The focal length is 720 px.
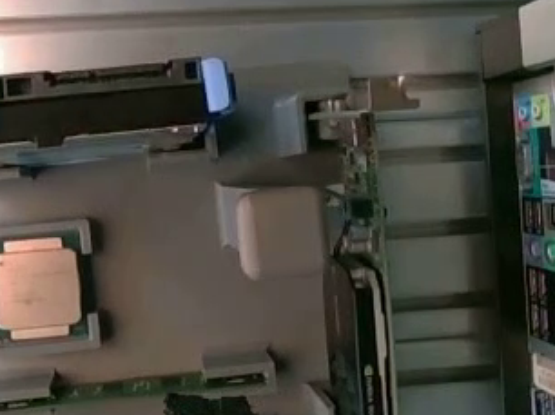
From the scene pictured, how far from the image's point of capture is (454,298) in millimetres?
410

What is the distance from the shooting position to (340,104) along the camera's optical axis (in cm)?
32.7

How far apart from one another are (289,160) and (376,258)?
3.43 inches

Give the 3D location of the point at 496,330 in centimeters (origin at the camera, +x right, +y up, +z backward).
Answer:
(11.6, -6.5, -41.2)

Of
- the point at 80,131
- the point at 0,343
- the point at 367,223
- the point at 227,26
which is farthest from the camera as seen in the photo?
the point at 227,26

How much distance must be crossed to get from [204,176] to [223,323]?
7.7cm

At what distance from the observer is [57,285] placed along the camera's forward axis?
34.8cm

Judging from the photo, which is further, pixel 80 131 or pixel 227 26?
pixel 227 26

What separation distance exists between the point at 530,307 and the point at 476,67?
0.426ft

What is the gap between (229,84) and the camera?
220 mm

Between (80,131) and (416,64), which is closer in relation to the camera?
(80,131)

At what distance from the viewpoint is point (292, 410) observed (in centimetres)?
38.7

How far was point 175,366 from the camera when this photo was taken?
37.4 centimetres

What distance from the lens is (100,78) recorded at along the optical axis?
0.219 metres

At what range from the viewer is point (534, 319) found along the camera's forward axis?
0.392 meters

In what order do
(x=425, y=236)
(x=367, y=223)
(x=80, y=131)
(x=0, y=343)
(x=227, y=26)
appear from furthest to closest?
(x=425, y=236), (x=227, y=26), (x=0, y=343), (x=367, y=223), (x=80, y=131)

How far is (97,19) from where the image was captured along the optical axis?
36.7 centimetres

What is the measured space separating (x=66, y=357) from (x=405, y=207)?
19.7 centimetres

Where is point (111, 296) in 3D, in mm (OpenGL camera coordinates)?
(-86, -46, -367)

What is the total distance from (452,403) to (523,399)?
35 millimetres

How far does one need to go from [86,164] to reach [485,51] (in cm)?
21.6

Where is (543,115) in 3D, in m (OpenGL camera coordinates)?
(0.128, 0.046, -0.366)

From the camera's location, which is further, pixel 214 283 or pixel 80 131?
pixel 214 283
